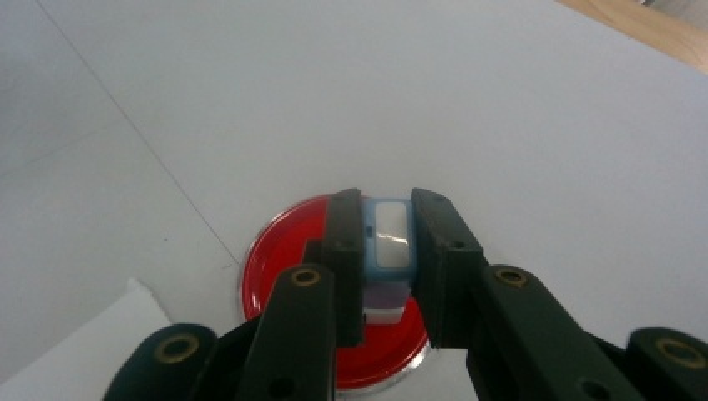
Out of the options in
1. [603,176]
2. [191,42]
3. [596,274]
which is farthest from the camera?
[191,42]

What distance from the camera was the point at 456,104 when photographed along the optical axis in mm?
212

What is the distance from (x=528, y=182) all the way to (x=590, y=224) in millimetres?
34

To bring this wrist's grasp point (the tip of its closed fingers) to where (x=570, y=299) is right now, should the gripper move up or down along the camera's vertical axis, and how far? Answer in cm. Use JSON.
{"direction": "down", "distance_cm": 3.3}

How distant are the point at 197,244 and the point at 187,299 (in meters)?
0.025

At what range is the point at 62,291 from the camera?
0.479 feet

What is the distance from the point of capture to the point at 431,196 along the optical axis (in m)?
0.099

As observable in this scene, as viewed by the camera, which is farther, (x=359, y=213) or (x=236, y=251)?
(x=236, y=251)

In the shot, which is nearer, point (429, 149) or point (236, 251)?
point (236, 251)

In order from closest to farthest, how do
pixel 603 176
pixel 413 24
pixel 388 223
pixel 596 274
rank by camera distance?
1. pixel 388 223
2. pixel 596 274
3. pixel 603 176
4. pixel 413 24

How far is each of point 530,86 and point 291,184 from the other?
0.160 metres

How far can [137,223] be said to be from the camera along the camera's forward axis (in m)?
0.164

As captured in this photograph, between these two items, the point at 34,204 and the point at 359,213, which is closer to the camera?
the point at 359,213

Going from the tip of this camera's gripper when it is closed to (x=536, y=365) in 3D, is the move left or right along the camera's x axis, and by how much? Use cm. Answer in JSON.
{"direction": "right", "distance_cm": 1.7}

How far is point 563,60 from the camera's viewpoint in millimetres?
238

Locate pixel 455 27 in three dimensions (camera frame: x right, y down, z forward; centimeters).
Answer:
(7.2, -12.2, 25.3)

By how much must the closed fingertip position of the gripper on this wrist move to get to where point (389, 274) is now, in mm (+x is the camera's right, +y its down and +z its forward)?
(0, 10, -24)

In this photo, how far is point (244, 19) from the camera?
24.8 cm

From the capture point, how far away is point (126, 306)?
0.468ft

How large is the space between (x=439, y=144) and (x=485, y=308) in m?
0.138

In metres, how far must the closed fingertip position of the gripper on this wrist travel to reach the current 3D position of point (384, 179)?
0.072

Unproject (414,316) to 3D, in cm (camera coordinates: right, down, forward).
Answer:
(2.3, 4.2, 13.3)

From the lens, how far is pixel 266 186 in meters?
0.177

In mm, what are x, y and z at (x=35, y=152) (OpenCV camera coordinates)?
(-160, -24, 182)

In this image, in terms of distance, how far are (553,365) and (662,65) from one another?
0.284m

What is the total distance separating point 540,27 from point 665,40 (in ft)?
0.391

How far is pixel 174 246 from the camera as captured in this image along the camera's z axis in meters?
0.158
